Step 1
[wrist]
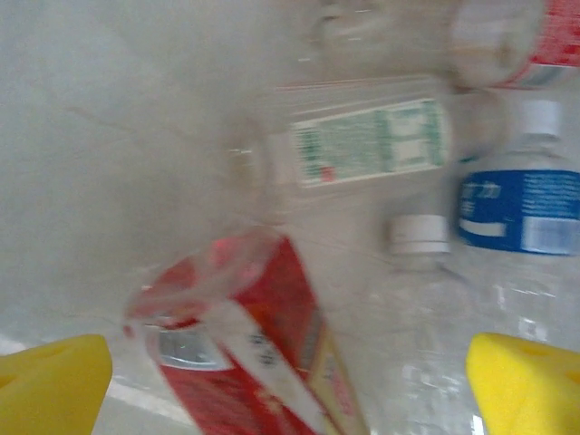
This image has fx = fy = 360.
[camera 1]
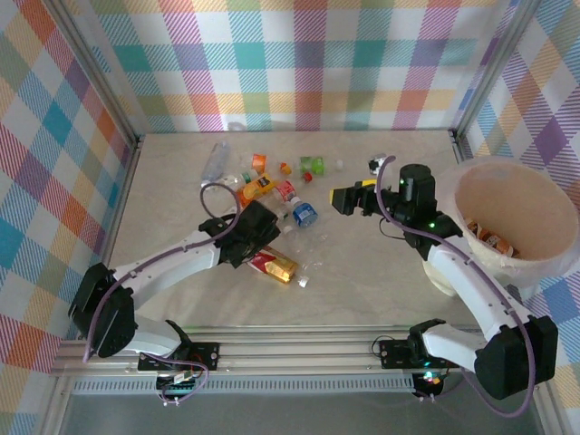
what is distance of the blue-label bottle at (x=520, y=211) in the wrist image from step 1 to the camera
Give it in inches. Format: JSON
{"value_in": 7.6}
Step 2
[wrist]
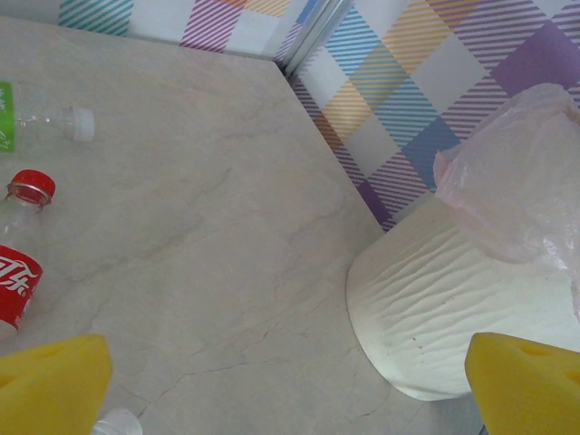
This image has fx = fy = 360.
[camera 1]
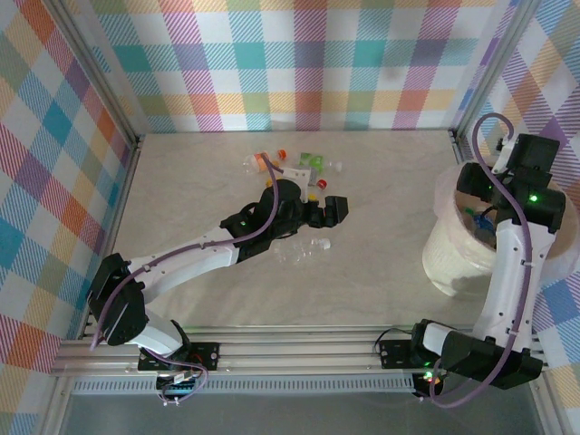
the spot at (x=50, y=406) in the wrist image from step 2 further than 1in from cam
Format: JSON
{"value": true}
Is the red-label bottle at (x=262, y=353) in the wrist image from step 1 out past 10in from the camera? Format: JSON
{"value": false}
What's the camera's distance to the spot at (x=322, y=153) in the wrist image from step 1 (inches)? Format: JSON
{"value_in": 5.6}
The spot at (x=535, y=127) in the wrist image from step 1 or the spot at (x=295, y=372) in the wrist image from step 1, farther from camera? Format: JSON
{"value": "spot at (x=535, y=127) in the wrist image from step 1"}
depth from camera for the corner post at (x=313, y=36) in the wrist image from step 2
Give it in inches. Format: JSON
{"value_in": 27.1}
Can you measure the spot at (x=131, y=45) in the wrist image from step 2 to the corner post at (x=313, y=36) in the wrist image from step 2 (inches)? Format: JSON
{"value_in": 13.6}
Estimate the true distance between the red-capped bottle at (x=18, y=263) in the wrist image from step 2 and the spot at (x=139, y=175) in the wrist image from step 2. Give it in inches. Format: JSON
{"value_in": 7.0}
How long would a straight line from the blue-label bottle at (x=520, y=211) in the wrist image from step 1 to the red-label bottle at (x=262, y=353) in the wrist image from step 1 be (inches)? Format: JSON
{"value_in": 6.5}
